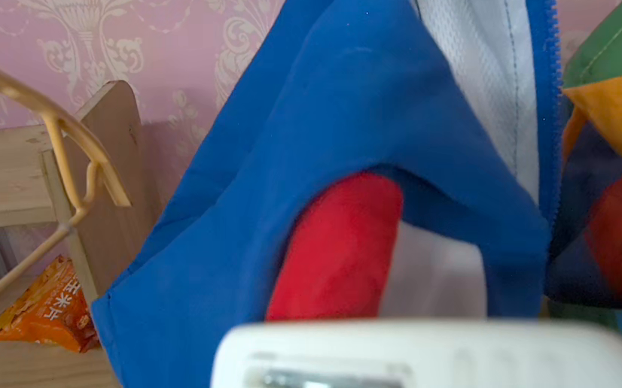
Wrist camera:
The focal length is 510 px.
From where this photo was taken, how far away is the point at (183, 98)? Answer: 0.692 m.
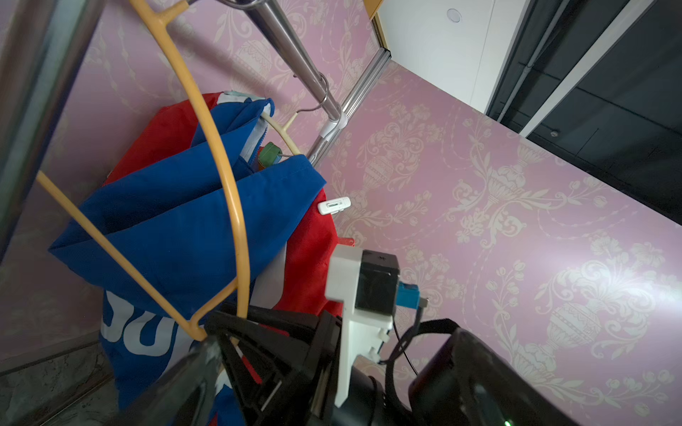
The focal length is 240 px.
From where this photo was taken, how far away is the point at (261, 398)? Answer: 0.165 m.
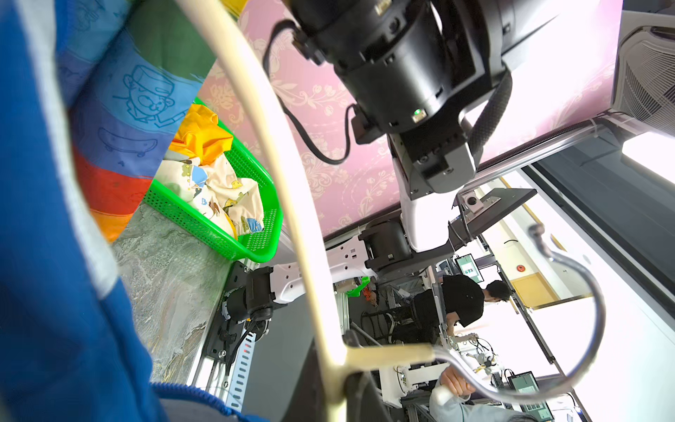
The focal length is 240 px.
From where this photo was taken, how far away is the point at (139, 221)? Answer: 0.433 m.
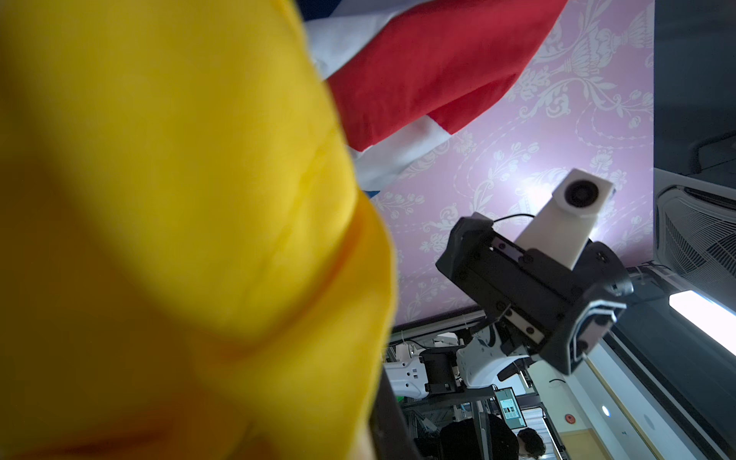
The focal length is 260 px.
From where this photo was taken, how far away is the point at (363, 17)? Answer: 0.130 m.
